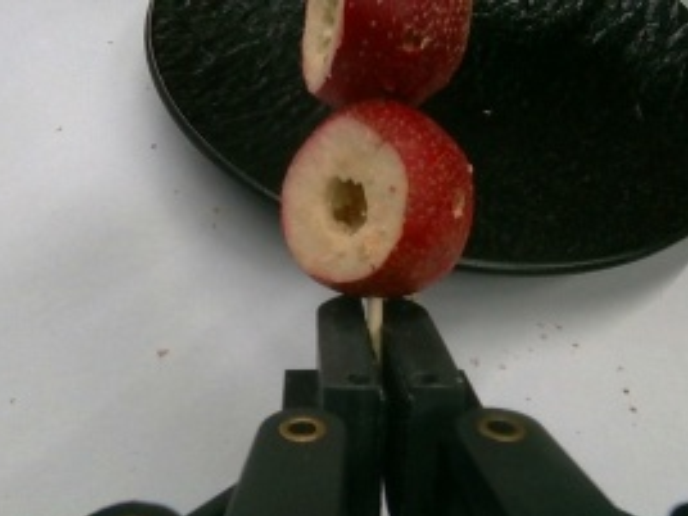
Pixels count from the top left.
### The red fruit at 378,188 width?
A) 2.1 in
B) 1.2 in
B) 1.2 in

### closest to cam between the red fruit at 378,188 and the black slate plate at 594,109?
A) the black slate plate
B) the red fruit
B) the red fruit

